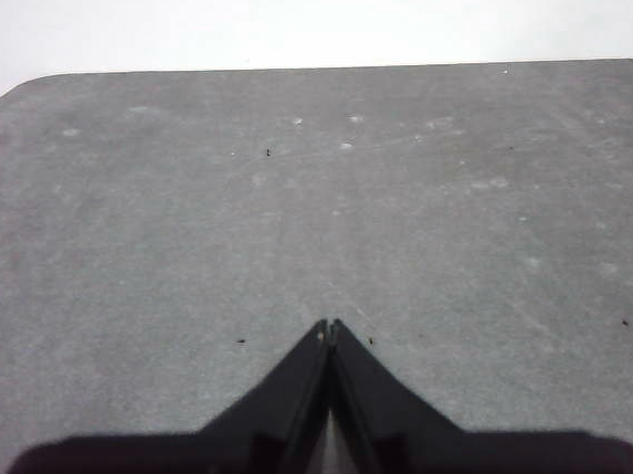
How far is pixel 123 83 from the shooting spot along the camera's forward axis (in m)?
0.655

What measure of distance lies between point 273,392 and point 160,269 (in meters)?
0.259

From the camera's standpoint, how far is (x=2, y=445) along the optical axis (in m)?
0.231

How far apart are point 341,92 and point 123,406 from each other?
0.467m

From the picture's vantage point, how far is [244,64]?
2.260 feet

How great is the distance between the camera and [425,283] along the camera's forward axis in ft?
1.032

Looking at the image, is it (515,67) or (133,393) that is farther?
(515,67)

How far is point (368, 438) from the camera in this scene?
3.09 inches

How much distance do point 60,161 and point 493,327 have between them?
403 mm

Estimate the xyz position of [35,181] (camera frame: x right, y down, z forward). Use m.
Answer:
(-0.241, -0.048, 0.440)

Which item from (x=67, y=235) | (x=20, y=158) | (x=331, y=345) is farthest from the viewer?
(x=20, y=158)

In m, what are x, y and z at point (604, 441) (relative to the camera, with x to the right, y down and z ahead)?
(0.032, 0.023, 0.056)

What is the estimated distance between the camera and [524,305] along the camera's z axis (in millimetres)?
296

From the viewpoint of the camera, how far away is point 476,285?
311mm

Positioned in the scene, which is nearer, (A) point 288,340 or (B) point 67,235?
(A) point 288,340

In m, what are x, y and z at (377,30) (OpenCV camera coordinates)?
(0.081, -0.275, 0.666)

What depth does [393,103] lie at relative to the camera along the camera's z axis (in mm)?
579

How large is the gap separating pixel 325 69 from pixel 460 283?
1.525ft

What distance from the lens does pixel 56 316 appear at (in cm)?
29.9

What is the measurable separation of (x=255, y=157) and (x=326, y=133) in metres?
0.086

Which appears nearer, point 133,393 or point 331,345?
point 331,345

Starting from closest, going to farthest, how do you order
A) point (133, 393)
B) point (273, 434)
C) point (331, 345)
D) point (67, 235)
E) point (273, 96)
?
point (273, 434)
point (331, 345)
point (133, 393)
point (67, 235)
point (273, 96)

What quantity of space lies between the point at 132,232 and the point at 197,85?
0.331 metres
